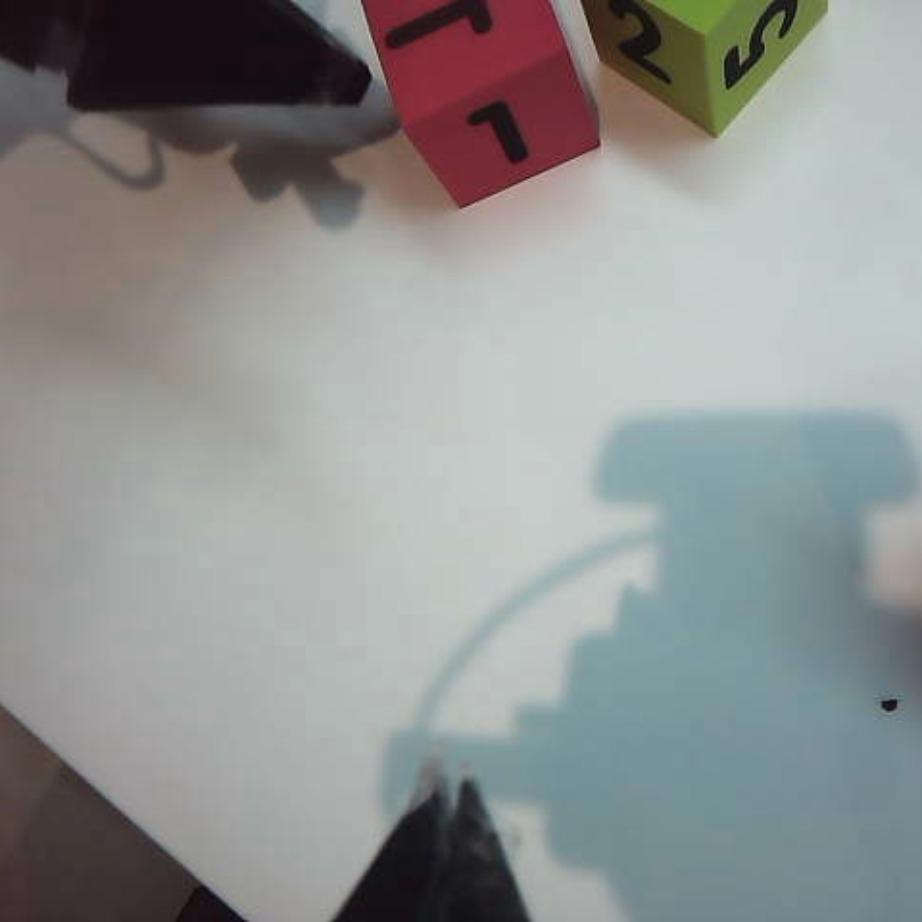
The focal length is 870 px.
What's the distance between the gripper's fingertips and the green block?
20.6 centimetres.
